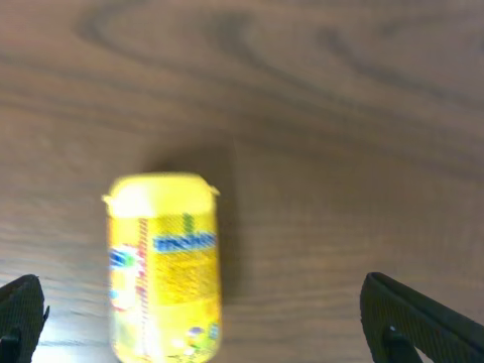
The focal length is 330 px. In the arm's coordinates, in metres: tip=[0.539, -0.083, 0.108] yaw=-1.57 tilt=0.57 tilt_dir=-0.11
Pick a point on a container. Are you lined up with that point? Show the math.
Container: at (162, 228)
Going straight down, the gripper lands at: (187, 271)
Error right in the image ~ -0.012 m
Error up in the image ~ 0.020 m
Image right, in the arm's axes = (cos(yaw), sin(yaw)) = (cos(-1.57), sin(-1.57)) = (0.001, -1.000)
Image up, in the arm's axes = (-sin(yaw), cos(yaw)) = (1.000, 0.001)
Move = error right * image right + error up * image up = -0.012 * (0.001, -1.000) + 0.020 * (1.000, 0.001) = (0.020, 0.012) m
New position = tip + move = (0.539, -0.083) + (0.020, 0.012) = (0.559, -0.071) m
Distance to move = sqrt(0.020**2 + 0.012**2) = 0.023 m
Lined up (within 0.02 m)? 0.023 >= 0.02, so no
